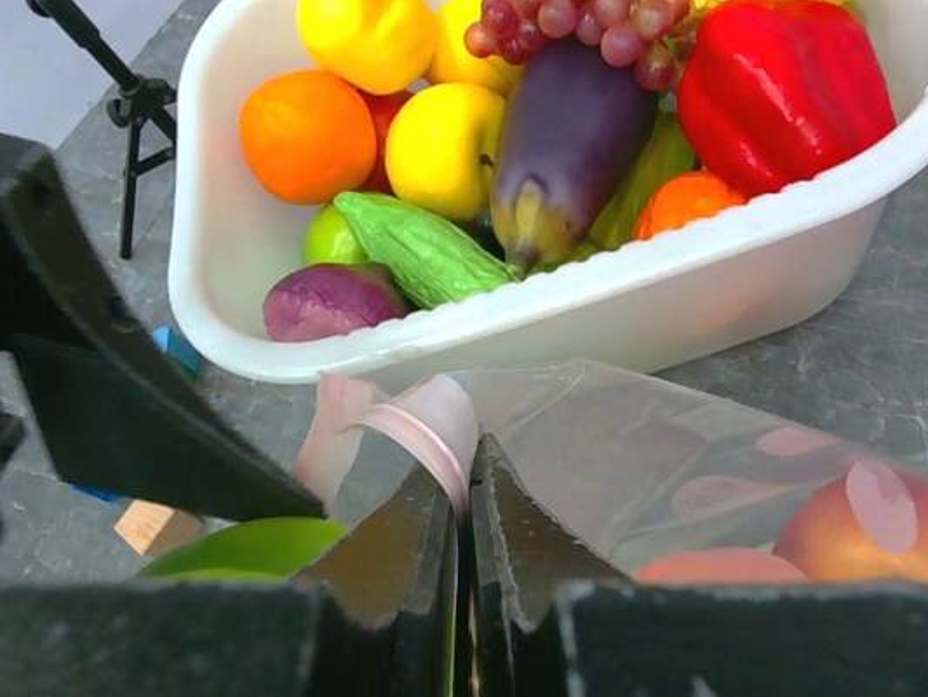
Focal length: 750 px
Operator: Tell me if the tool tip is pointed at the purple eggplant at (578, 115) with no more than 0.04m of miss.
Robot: no
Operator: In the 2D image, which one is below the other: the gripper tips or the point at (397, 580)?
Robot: the point at (397, 580)
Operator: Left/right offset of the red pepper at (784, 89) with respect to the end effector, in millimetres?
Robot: 120 right
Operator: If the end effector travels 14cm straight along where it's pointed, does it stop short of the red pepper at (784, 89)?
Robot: yes
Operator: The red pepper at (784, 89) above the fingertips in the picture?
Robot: yes
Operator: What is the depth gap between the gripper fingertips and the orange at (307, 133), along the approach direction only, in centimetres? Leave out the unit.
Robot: 26
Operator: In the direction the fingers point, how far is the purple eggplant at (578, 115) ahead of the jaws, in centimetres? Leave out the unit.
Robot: 22
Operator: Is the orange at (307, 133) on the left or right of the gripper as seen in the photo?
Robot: left
